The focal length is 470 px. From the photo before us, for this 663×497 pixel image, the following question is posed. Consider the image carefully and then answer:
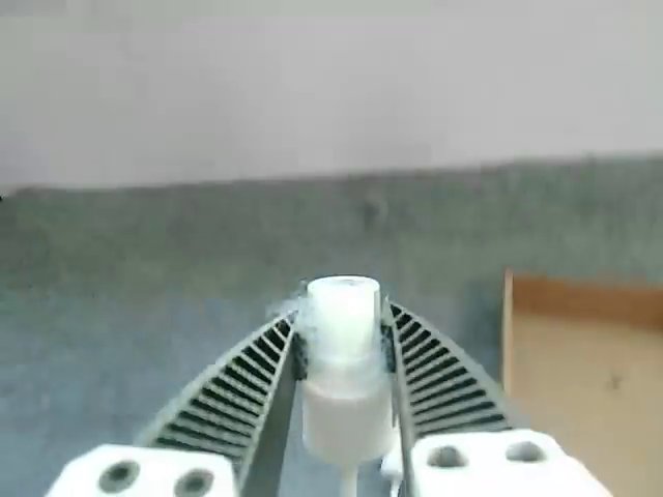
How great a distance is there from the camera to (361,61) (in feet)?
1.45

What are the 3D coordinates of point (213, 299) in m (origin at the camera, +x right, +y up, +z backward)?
(-0.110, -0.049, -0.443)

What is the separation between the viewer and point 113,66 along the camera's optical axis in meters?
0.47

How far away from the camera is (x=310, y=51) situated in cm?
43.8

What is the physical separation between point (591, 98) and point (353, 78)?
0.756 feet

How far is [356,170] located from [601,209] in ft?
0.82

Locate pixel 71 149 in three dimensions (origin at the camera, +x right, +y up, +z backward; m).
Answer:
(-0.300, 0.114, -0.545)

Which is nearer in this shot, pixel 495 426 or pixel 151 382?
pixel 495 426

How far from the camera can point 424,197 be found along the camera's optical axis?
19.71 inches

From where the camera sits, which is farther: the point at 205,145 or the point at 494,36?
the point at 205,145

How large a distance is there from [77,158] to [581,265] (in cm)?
55.3

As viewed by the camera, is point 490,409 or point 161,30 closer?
point 490,409

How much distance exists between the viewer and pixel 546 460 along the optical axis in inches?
2.89

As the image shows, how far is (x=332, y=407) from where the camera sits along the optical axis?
121mm

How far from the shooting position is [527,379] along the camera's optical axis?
358 millimetres

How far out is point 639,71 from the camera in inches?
17.03

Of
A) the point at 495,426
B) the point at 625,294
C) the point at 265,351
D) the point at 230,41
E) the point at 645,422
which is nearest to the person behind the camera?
the point at 495,426

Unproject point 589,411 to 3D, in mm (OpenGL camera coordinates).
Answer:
(186, -118, -338)

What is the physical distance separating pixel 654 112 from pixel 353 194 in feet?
1.01

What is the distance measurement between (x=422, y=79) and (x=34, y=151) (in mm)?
448

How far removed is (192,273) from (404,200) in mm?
233

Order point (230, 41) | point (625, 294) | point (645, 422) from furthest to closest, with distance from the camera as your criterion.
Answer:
point (230, 41) → point (625, 294) → point (645, 422)

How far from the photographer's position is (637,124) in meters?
0.47
